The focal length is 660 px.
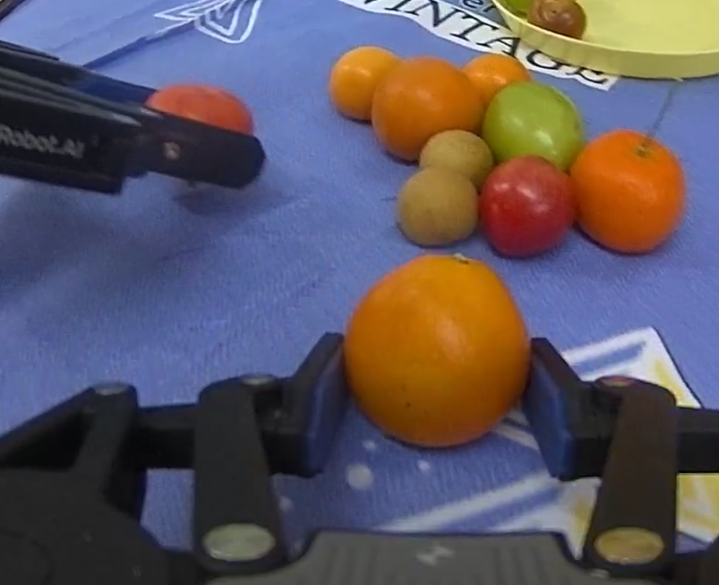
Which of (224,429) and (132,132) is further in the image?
(132,132)

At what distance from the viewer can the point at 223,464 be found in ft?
0.252

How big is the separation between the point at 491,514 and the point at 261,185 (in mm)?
158

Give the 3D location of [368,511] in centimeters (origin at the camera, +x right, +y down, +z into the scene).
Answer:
(0.1, 5.1, 14.9)

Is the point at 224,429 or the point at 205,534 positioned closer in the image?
the point at 205,534

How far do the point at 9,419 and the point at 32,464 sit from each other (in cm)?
12.4

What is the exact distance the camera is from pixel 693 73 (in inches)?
11.06

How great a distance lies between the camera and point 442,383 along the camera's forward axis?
12.0 cm

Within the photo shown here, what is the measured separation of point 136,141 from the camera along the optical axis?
16.6 cm

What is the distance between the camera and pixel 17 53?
19.8cm

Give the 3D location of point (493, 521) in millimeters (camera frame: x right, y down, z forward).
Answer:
(29, 53, 143)

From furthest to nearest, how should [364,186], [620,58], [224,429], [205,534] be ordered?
[620,58] > [364,186] > [224,429] > [205,534]

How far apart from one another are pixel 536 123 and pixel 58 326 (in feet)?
0.588

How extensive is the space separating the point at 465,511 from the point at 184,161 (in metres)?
0.125

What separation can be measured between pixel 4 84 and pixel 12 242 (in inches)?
4.49

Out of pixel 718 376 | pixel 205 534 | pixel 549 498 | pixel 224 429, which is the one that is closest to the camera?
pixel 205 534

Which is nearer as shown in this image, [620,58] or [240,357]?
[240,357]

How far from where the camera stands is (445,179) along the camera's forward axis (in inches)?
8.34

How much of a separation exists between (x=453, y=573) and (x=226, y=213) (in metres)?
0.202

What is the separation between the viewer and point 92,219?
0.245 meters

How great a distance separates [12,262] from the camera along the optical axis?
230mm

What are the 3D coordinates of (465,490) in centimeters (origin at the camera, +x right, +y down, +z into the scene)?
(2.4, 4.7, 15.0)

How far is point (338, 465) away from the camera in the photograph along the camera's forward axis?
0.521 ft
